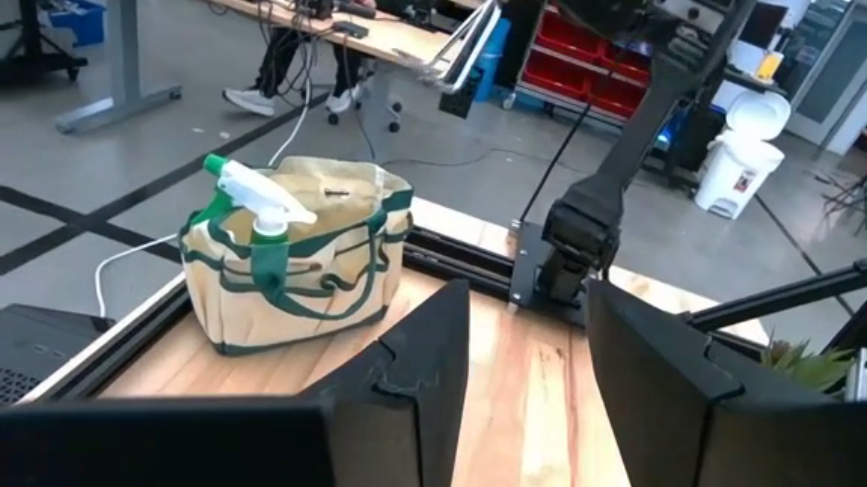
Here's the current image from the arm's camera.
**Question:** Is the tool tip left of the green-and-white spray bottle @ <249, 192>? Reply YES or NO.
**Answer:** NO

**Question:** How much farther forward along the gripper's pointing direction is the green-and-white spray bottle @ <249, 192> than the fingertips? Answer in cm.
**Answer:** 27.6 cm in the pointing direction.

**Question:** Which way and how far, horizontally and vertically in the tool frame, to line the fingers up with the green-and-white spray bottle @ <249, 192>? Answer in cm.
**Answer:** Move 20.0 cm to the left and 5.5 cm down.

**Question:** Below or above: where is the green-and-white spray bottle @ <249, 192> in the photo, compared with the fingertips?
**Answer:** In the photo, the green-and-white spray bottle @ <249, 192> is above the fingertips.

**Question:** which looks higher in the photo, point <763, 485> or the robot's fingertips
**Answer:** The robot's fingertips are higher in the photo.

